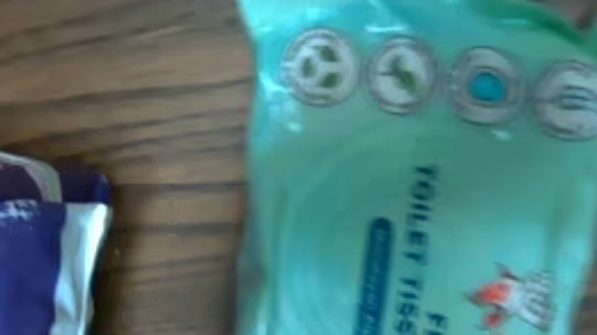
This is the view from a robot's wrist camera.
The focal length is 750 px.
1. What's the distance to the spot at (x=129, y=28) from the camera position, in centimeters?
17.3 centimeters
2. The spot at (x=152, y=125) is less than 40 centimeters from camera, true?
yes
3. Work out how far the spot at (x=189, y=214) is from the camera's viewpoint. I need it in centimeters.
17.5 centimeters
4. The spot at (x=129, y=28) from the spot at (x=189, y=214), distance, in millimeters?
45 millimeters
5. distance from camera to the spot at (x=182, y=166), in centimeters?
17.4 centimeters
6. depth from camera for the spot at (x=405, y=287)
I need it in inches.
5.5 inches
